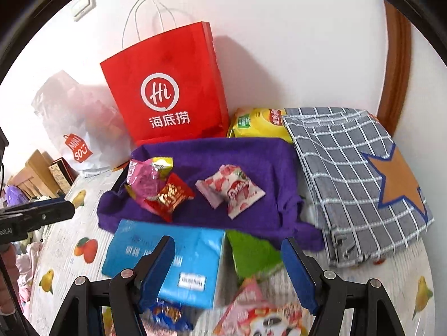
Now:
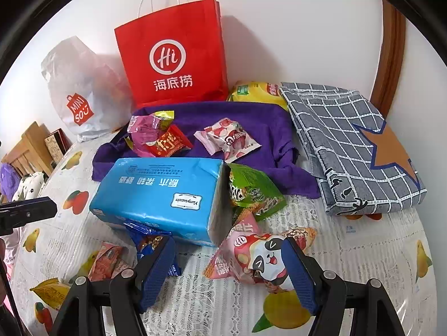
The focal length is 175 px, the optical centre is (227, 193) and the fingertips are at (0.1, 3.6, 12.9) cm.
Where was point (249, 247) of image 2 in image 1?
[250, 323]
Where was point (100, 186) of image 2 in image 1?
[108, 252]
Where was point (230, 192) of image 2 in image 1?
[233, 262]
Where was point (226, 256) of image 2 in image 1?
[231, 324]
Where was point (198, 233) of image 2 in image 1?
[205, 307]
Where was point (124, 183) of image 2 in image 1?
[131, 254]
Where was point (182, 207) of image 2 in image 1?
[188, 288]
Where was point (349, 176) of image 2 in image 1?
[354, 228]
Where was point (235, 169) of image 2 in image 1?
[238, 239]
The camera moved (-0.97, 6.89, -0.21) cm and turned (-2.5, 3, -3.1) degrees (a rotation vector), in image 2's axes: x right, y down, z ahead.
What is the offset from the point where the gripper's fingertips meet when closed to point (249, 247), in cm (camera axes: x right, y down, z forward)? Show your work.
Same point in image 1: (250, 323)
Lens distortion: too large to triangulate
Depth by eye ≈ 13.2 cm
Right of the camera ≈ 1.7 cm
Down from the camera ≈ 4.3 cm
From the fingertips = (right, down, depth) - fingertips = (1.7, 4.3, 13.2) - (0.1, 3.6, 12.9) = (1.6, 0.7, 0.3) cm
Would closing now pinch that exact spot? yes
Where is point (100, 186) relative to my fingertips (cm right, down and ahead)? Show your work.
Same point in image 1: (108, 252)
Lens distortion: too large to triangulate
Depth by eye ≈ 17.5 cm
Right of the camera ≈ -15.7 cm
Down from the camera ≈ -0.8 cm
From the fingertips = (right, down, depth) - fingertips = (-15.7, -0.8, 17.5) - (0.1, 3.6, 12.9) = (-15.8, -4.4, 4.6) cm
Would closing now pinch that exact spot? no
